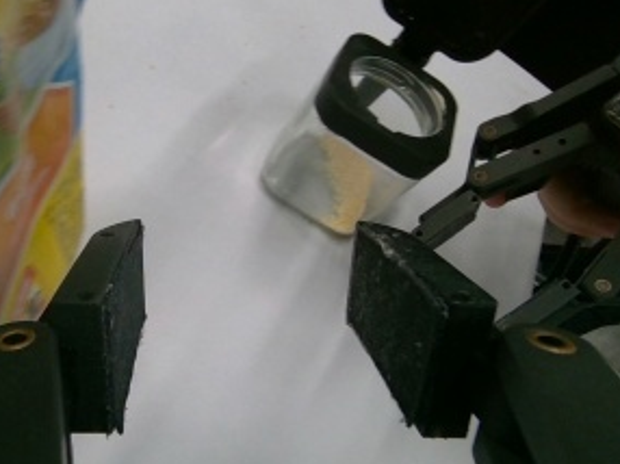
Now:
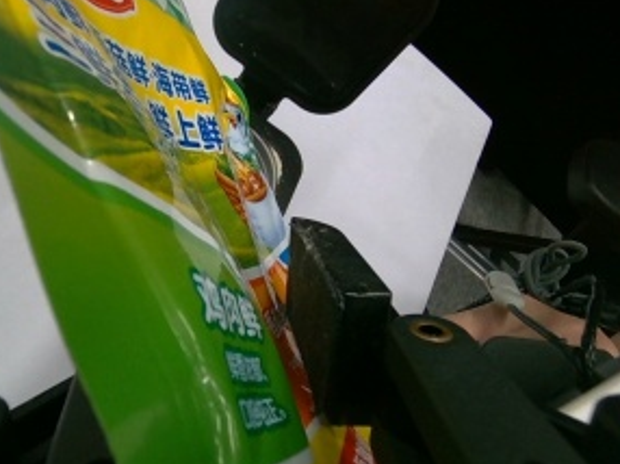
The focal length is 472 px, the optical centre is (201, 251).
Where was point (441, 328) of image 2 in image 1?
on the gripper
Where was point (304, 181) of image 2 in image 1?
hidden
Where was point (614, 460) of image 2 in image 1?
on the gripper
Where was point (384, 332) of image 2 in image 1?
on the gripper
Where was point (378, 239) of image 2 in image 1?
hidden
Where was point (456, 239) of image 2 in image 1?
hidden
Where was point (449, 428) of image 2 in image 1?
on the gripper
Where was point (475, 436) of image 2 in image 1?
on the gripper
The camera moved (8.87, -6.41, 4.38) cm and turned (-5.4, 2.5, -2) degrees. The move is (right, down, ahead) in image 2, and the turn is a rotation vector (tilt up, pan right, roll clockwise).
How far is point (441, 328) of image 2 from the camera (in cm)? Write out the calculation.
In image 1: it moves with the camera, so can't triangulate
Estimated depth ≈ 7.5 cm
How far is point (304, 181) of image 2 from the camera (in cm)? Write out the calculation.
In image 1: hidden, so can't triangulate
Estimated depth ≈ 32.8 cm
